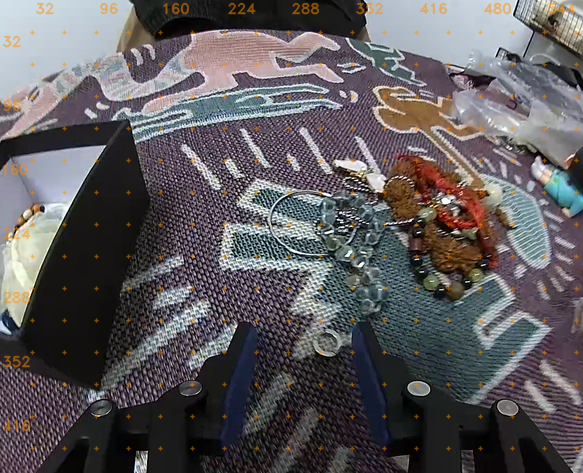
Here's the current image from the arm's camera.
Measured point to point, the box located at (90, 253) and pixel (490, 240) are 21.4 centimeters apart.
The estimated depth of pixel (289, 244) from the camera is 16.5 centimeters.
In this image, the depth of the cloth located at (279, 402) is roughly 11.1 centimeters.
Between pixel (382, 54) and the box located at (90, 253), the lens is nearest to the box located at (90, 253).
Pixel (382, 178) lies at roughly 20.8 centimeters from the camera.
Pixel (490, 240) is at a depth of 16.4 centimeters.
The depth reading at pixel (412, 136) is 26.3 centimeters.
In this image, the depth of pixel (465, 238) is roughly 16.7 centimeters.
